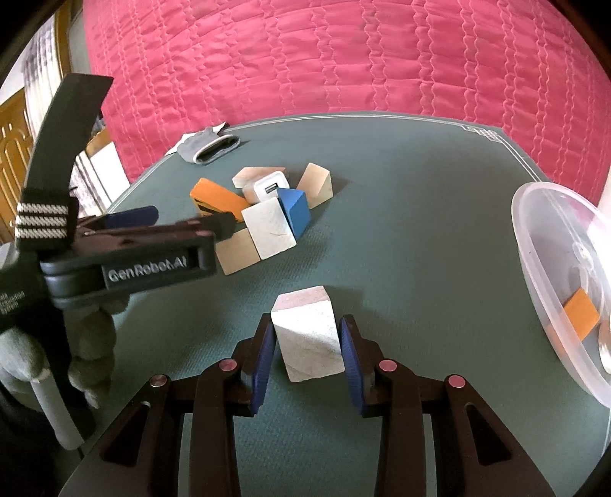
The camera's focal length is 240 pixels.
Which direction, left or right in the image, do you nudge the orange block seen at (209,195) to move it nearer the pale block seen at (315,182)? Right
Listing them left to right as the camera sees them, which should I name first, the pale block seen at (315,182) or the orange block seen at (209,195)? The orange block
